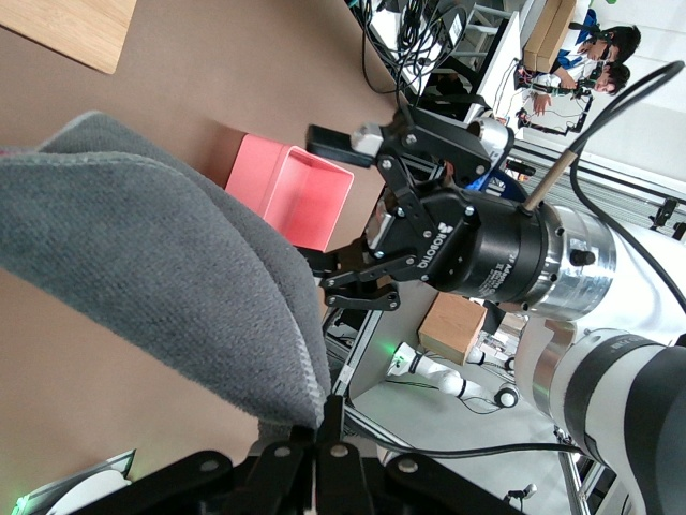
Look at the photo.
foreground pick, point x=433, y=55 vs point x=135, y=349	Point x=135, y=349
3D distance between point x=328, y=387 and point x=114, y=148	0.116 m
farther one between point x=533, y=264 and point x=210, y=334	Point x=533, y=264
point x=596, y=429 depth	0.291 m
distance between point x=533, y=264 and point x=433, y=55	1.070 m
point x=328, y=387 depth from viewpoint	0.154 m
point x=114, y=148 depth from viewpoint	0.146 m
